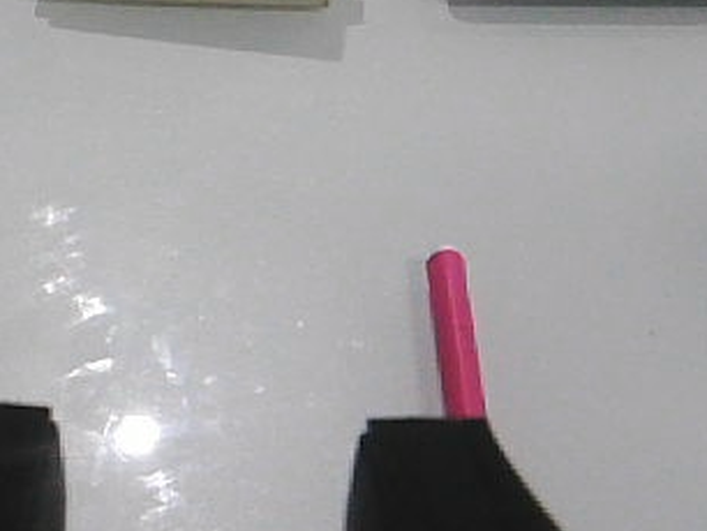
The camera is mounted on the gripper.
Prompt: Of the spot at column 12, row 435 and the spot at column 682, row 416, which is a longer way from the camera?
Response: spot at column 682, row 416

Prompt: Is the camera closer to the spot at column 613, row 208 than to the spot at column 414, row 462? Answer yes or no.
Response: no

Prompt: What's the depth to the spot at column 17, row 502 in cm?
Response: 9.7

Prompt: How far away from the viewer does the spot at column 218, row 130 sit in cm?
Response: 52.2

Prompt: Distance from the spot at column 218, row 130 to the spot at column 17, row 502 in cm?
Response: 43.4

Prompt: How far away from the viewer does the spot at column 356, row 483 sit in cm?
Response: 11.1

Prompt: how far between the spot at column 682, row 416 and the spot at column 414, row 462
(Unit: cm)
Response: 36.3

